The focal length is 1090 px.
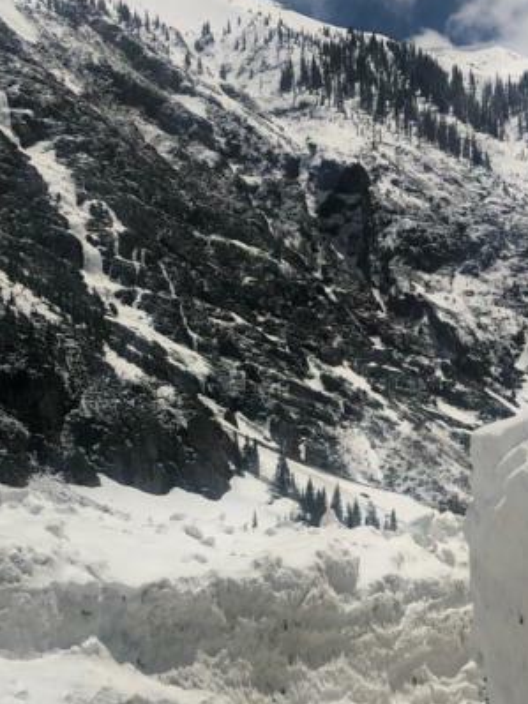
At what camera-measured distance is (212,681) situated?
73.2 feet

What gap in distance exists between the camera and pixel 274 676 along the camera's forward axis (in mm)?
23702

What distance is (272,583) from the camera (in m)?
24.3

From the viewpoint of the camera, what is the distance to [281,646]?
949 inches

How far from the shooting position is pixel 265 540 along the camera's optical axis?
27226mm

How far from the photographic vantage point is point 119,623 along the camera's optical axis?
2146cm

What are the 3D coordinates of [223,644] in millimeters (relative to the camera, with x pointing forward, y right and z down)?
(22924, -863, 6325)

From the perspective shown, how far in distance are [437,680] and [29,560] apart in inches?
485

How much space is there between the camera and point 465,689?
28.4 metres

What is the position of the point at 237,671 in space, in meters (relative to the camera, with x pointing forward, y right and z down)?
(22.92, -0.56, 6.91)

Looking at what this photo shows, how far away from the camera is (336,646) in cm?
2537

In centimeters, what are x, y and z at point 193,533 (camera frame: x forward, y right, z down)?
(2692, -177, 457)

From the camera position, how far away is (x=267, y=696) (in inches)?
917
